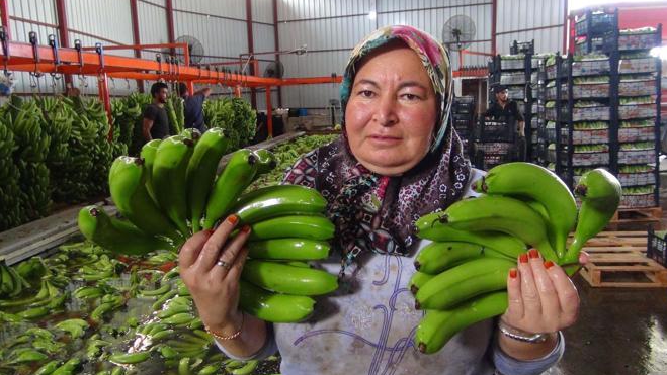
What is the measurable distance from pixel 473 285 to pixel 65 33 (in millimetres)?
14871

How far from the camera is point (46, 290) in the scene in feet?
10.2

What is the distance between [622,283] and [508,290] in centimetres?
399

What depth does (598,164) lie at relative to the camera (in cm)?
665

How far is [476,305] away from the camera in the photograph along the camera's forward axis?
1255mm

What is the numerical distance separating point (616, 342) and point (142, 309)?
3.26 m

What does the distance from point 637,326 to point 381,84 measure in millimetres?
3385

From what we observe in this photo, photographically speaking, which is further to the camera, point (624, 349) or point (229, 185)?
point (624, 349)

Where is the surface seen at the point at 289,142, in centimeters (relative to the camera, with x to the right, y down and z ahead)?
(-109, -114, 1196)

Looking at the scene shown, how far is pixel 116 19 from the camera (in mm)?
16029

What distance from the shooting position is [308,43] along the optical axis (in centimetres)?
2317

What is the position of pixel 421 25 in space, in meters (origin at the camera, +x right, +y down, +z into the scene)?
(3.96, -7.29, 21.49)

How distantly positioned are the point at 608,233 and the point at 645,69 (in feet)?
7.99

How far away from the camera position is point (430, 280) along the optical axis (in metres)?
1.22

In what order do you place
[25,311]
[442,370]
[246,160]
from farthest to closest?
[25,311], [442,370], [246,160]

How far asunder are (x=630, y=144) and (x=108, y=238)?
7.13 metres

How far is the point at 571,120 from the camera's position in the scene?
6596 millimetres

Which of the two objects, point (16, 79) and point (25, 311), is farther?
point (16, 79)

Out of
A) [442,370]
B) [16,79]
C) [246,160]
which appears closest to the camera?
[246,160]

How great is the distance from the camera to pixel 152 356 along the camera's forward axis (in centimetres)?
246

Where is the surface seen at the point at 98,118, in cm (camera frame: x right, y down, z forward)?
(-349, -102, 706)

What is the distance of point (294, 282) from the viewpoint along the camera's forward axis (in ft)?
4.24

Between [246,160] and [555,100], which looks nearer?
[246,160]
